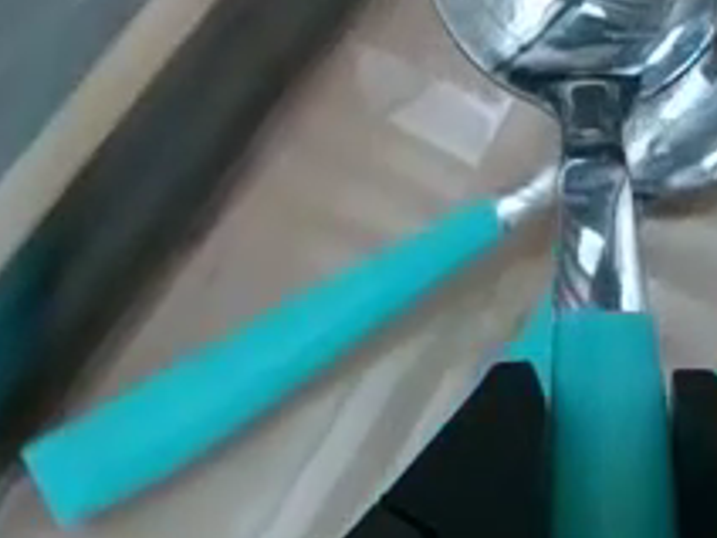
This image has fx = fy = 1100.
> What is the depth value of point x=441, y=130 in meters?
0.265
> Which has the larger distance to the camera, point x=667, y=455 or point x=478, y=21?
point x=478, y=21
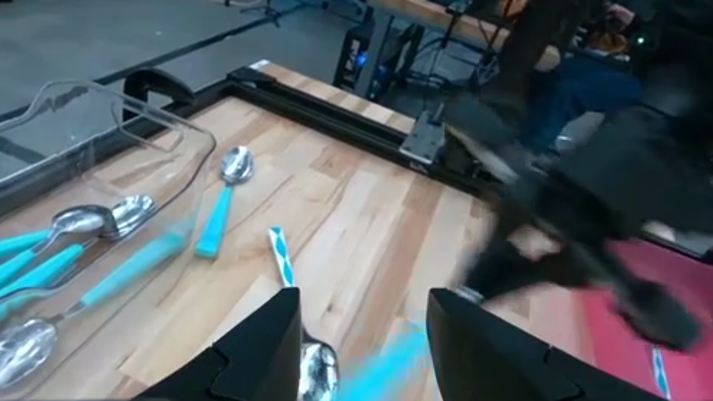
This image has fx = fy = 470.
> What is the depth value of point x=515, y=176 in meters?
0.279
> Which has the larger distance to the camera, point x=627, y=196 or point x=7, y=67?
point x=7, y=67
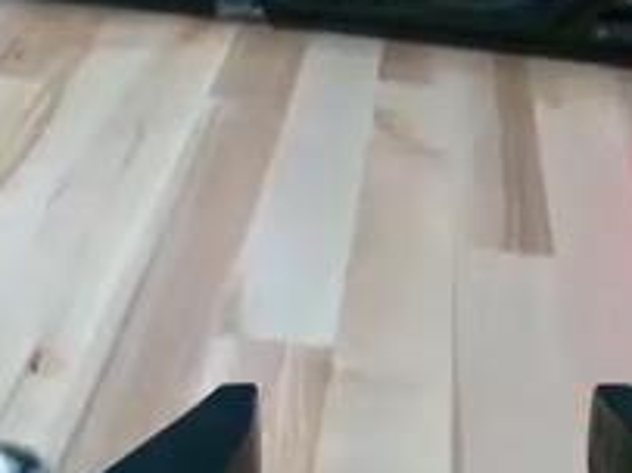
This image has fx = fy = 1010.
> What is the depth value of point x=160, y=35 in meters?
0.592
> Which has the larger distance to the camera, point x=101, y=278 or point x=17, y=7?
point x=17, y=7
